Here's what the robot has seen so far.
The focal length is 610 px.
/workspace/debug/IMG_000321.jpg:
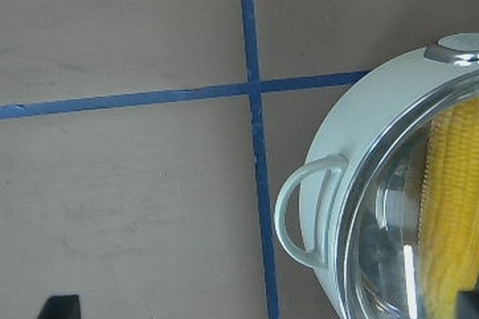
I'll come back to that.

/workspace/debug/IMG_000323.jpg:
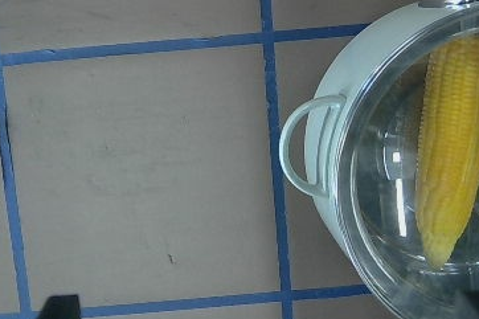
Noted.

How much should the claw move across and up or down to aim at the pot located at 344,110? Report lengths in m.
right by 0.075, up by 0.015

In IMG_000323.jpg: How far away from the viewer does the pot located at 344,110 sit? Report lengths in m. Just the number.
0.413

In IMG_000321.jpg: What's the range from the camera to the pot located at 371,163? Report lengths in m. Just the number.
0.371

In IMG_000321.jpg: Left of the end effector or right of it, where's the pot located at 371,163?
right

